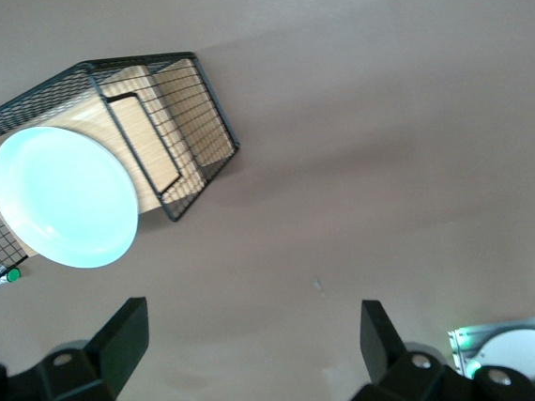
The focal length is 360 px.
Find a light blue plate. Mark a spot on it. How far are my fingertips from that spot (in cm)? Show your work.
Where the fingertips would meet: at (258, 309), depth: about 16.4 cm
Light blue plate: at (65, 196), depth: about 45.1 cm
Forward = object depth - fingertip depth = 45.1 - 16.4 = 28.7 cm
Right of the fingertips: about -26.0 cm
Down from the fingertips: about -3.5 cm
Straight-line distance = sqrt(forward^2 + right^2 + down^2) = sqrt(28.7^2 + (-26.0)^2 + (-3.5)^2) = 38.9 cm
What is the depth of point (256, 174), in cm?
58.2
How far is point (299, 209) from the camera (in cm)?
59.5
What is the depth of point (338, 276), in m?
0.633
